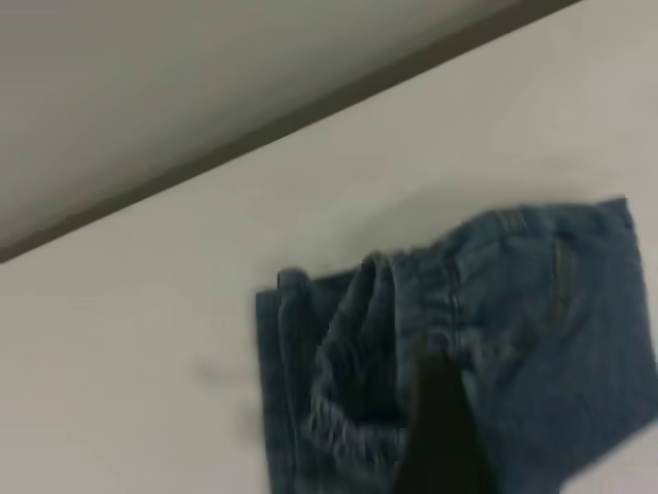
Input: For this image, determine the depth of point column 329, row 23. (Unit: millimeters) No need to be exact.
Output: 511 millimeters, roughly.
Input: How far away does point column 95, row 19 sit from the point where this was shot, in millimeters? No need to be exact.
Output: I'd say 410 millimeters.
Input: i need the depth for point column 165, row 462
(Unit: millimeters) No need to be exact.
Output: 436 millimeters from the camera.
Input: whats closer to the camera point column 107, row 236 or point column 52, row 30
Output: Point column 52, row 30, it seems.
Input: Give an estimate of the distance between point column 52, row 30 and point column 156, row 65. (Unit: millimeters) No need to be exact.
Output: Somewhere around 81 millimeters.
Input: Say the depth of point column 156, row 65. (Unit: millimeters) No need to be exact.
Output: The depth is 470 millimeters.
Input: Tell me the distance between the camera and point column 395, row 170. (Unit: millimeters) No need to be exact.
Output: 494 millimeters, roughly.
